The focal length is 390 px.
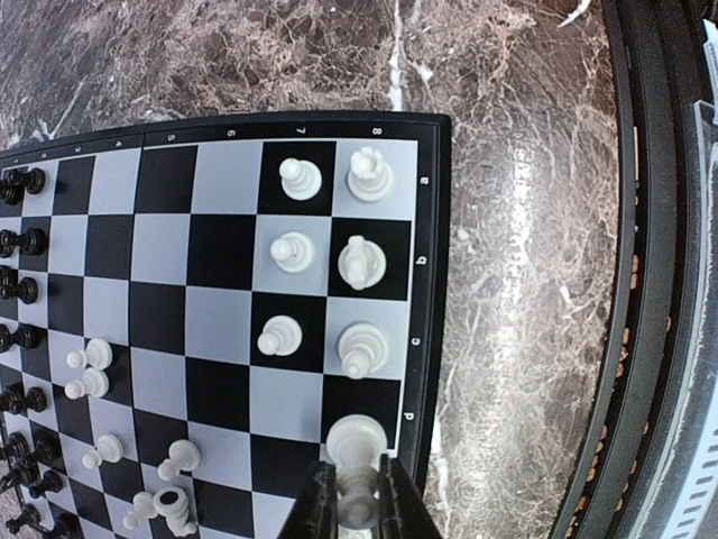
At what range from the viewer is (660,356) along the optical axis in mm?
150

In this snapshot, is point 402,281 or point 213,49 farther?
point 213,49

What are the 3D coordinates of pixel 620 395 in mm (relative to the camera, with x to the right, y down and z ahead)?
(137, 63, 154)

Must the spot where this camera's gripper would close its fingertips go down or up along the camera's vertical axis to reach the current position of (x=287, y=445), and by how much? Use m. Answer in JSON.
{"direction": "down", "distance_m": 0.021}

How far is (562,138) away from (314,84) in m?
0.121

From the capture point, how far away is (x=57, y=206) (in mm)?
168

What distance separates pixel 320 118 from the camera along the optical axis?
0.498 feet

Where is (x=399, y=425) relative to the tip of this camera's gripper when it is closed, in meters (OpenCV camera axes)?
(0.018, 0.009, 0.056)

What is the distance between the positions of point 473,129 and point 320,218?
0.081 m

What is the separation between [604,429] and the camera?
0.514 ft

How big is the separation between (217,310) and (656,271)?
0.211 meters

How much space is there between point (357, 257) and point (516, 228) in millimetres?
79

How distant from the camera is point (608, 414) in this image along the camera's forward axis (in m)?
0.156

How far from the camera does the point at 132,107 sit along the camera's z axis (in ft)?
0.590

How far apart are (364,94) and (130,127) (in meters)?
0.117

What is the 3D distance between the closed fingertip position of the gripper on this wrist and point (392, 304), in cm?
7.1

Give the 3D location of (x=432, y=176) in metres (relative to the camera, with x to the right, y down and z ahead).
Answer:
(0.033, -0.037, 0.147)

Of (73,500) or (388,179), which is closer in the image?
(388,179)

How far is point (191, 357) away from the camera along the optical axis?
15.8 centimetres

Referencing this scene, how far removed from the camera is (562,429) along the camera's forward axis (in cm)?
15.7

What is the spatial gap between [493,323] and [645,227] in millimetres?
96

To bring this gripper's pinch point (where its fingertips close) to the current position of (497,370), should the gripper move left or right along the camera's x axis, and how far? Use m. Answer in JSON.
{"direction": "right", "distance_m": 0.064}

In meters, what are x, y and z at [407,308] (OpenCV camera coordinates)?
(0.023, 0.014, 0.148)

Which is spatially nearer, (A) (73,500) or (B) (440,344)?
(B) (440,344)

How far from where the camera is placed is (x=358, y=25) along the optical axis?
16.6 centimetres
